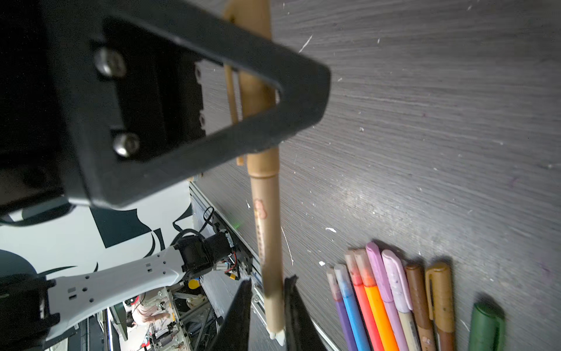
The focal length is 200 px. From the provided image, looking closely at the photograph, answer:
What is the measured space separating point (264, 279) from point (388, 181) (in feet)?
0.53

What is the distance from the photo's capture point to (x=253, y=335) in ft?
1.87

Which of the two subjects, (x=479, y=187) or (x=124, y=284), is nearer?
(x=479, y=187)

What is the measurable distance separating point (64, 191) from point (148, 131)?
3.0 cm

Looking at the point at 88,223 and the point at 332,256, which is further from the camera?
the point at 88,223

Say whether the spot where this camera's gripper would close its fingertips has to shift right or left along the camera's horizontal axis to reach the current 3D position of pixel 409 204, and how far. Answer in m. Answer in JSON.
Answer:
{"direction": "right", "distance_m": 0.131}

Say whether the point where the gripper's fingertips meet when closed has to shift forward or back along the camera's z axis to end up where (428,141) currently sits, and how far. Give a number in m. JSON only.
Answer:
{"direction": "forward", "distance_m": 0.065}

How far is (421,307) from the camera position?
7.25 inches

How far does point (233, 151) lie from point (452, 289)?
0.23m

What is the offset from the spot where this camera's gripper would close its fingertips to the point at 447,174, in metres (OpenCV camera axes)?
(0.142, -0.052, 0.061)

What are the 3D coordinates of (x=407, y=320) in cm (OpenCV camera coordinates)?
(14.0, 13.5, 19.8)

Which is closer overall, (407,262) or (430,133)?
(430,133)

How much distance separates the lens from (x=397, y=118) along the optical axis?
172mm

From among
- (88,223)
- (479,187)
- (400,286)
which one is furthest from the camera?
(88,223)

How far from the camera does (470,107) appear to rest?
5.39 inches

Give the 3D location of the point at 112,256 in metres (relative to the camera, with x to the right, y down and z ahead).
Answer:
(-0.518, 0.247, 0.651)

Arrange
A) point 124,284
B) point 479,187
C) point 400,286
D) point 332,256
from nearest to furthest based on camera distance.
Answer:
point 479,187, point 400,286, point 332,256, point 124,284

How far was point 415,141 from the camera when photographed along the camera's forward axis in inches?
6.54

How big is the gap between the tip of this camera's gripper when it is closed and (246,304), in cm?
1.8

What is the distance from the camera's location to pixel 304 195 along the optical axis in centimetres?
28.4

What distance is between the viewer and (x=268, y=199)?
0.07 meters

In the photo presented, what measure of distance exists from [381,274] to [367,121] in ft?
0.48

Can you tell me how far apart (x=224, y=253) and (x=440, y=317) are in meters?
0.42

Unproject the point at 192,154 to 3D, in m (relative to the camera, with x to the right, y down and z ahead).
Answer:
(-0.024, -0.007, 0.061)

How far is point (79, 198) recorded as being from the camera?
0.06 m

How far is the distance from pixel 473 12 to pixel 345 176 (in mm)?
146

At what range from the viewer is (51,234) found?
0.54 meters
